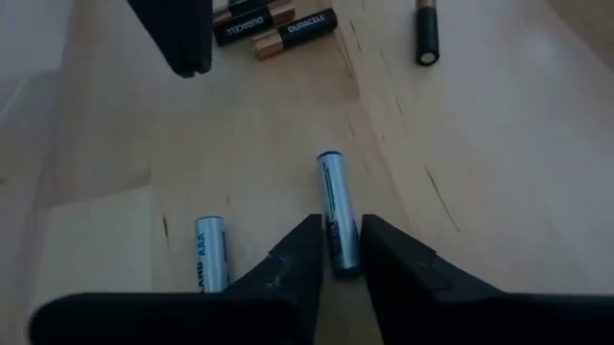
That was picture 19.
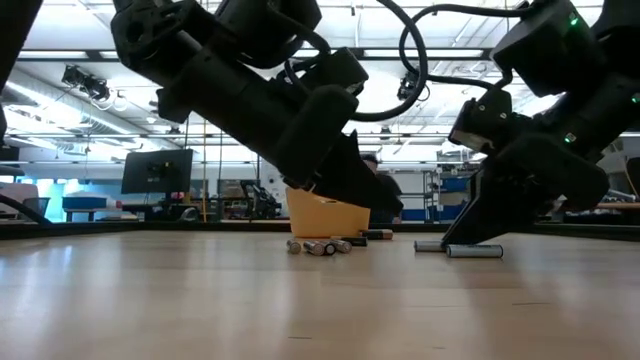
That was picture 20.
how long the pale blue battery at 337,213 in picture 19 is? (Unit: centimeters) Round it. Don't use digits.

four centimetres

